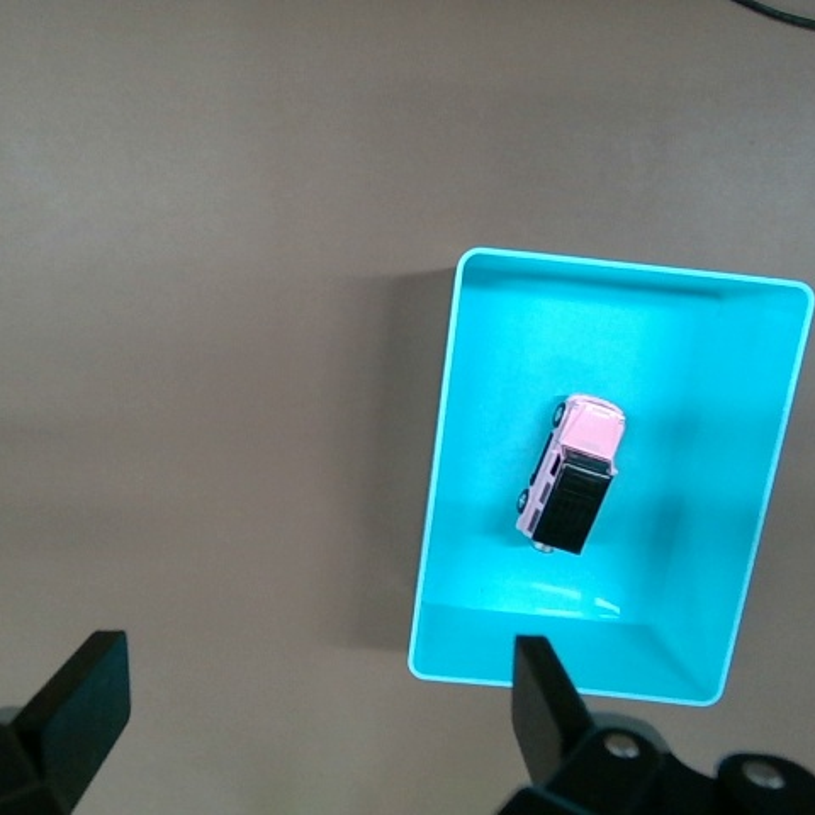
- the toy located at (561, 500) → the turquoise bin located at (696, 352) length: 17 cm
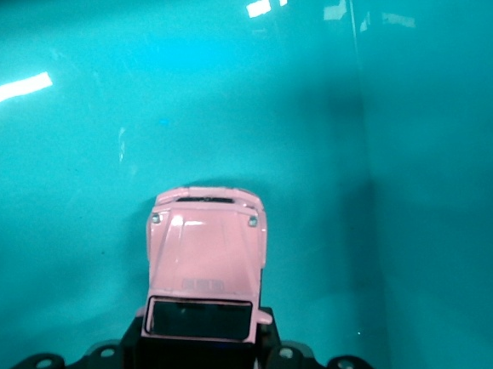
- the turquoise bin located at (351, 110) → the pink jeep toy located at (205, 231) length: 9 cm
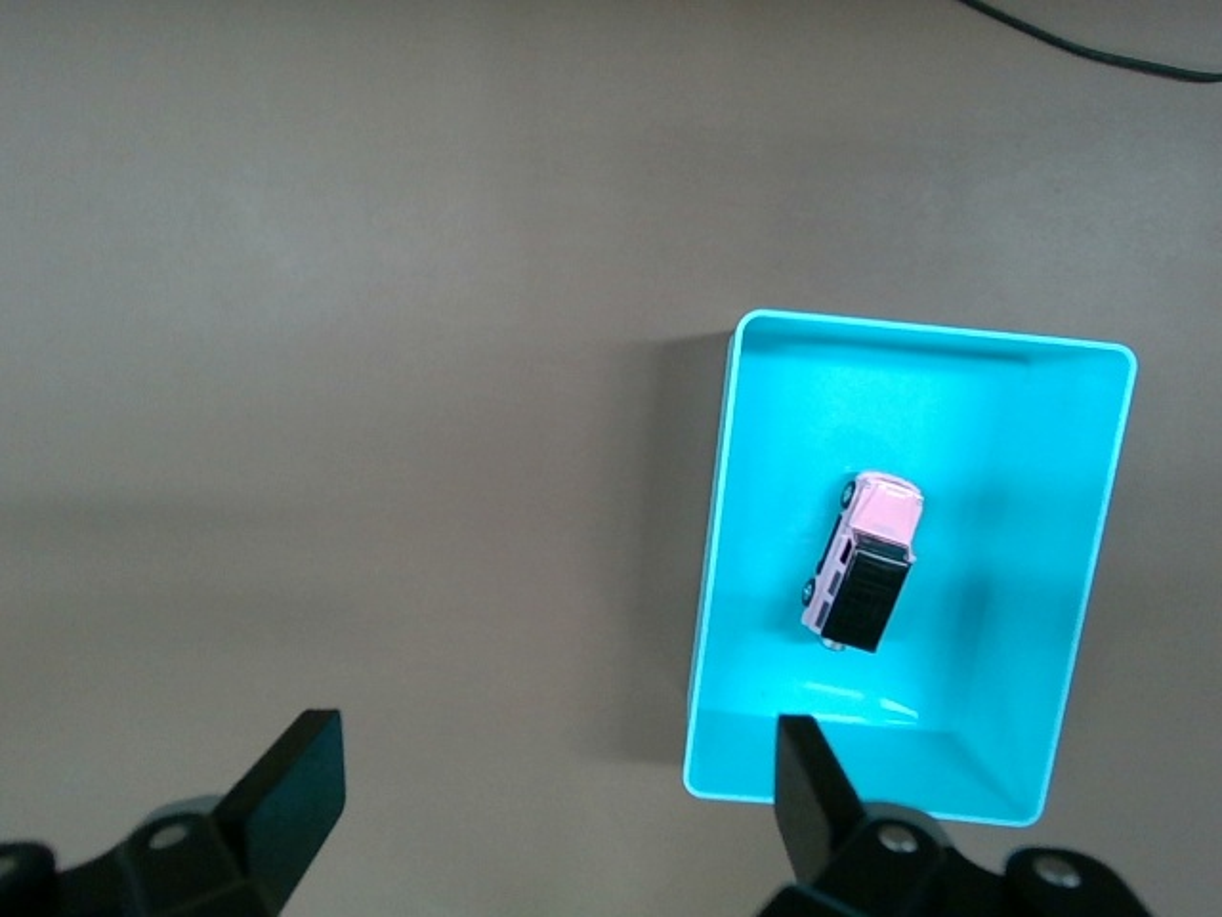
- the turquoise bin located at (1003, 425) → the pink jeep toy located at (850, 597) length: 18 cm
